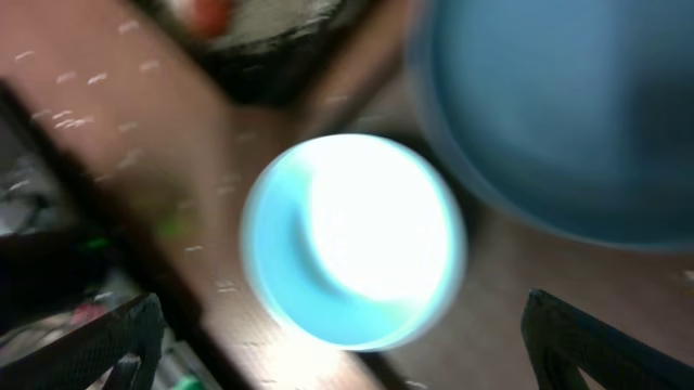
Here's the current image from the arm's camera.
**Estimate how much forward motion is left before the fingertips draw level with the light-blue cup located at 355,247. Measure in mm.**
134 mm more.

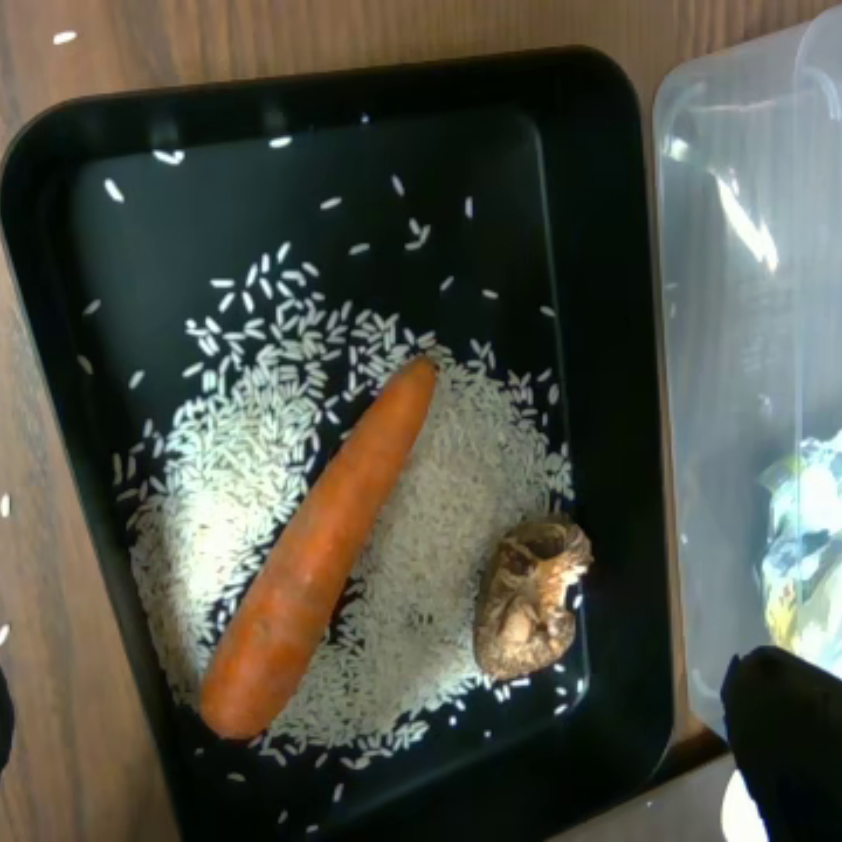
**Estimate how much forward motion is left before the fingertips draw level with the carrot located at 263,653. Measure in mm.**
105 mm more.

